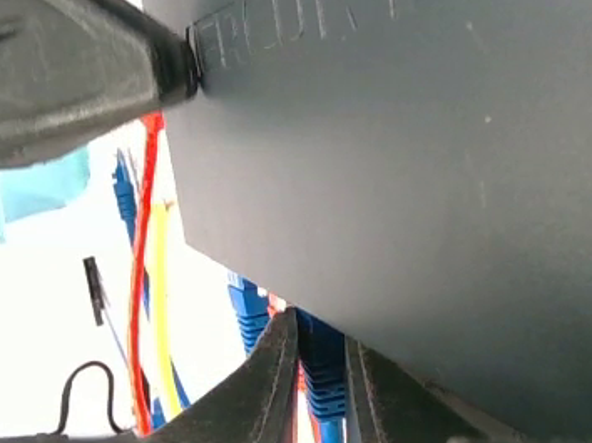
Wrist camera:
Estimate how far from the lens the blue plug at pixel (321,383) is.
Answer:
0.135 metres
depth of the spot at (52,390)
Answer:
0.819 metres
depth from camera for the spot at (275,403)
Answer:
0.091 metres
